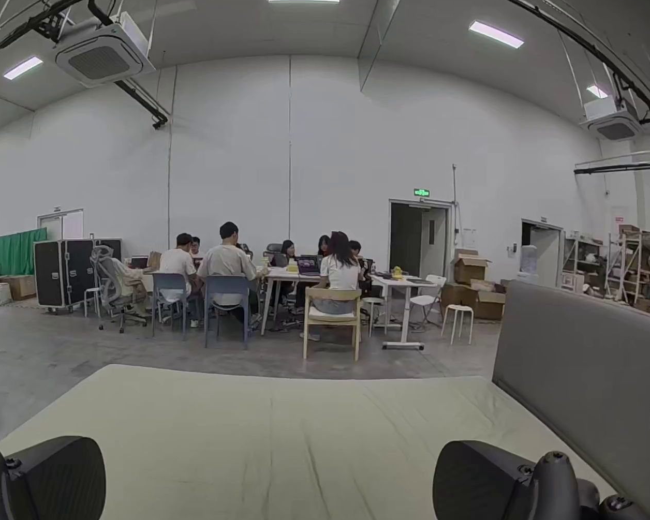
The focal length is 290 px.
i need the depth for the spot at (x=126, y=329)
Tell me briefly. The spot at (x=126, y=329) sits 3.23 metres from the camera.
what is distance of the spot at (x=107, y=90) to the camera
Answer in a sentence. In camera coordinates, the spot at (x=107, y=90) has a depth of 5.25 metres.
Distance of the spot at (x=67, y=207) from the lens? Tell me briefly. The depth at the spot at (x=67, y=207) is 5.29 metres.
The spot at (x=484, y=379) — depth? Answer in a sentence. The distance between the lens and the spot at (x=484, y=379) is 1.31 metres.
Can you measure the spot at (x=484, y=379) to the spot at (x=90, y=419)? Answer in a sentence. Taking depth into account, the spot at (x=484, y=379) and the spot at (x=90, y=419) are 1.78 metres apart.
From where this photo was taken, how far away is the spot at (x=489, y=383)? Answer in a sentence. From where the picture was taken, the spot at (x=489, y=383) is about 1.26 metres away.
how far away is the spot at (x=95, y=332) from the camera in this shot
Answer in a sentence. The range from the camera to the spot at (x=95, y=332) is 2.95 metres.
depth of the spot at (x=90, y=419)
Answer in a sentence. Judging by eye, the spot at (x=90, y=419) is 0.70 metres from the camera.
